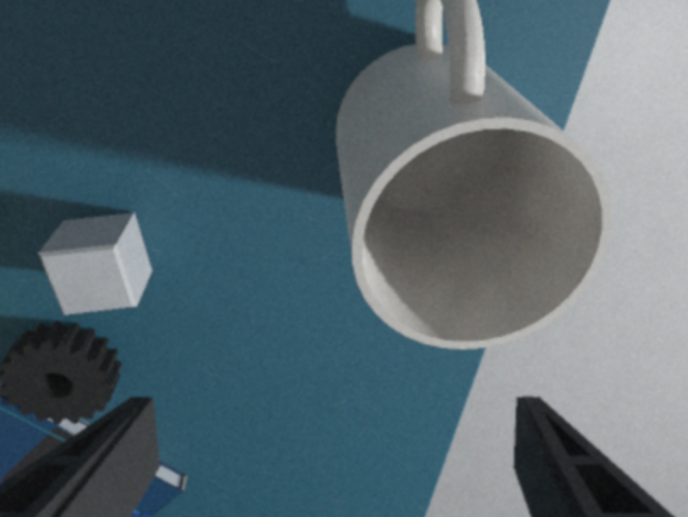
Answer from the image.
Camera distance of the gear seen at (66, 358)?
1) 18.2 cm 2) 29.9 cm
2
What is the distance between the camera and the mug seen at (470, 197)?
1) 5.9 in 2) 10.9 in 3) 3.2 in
2
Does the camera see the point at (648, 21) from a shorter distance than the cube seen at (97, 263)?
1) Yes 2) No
2
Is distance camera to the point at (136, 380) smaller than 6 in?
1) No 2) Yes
1
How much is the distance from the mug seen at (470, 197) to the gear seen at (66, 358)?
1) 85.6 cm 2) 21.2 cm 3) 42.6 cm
2
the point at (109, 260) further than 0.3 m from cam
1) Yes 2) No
2
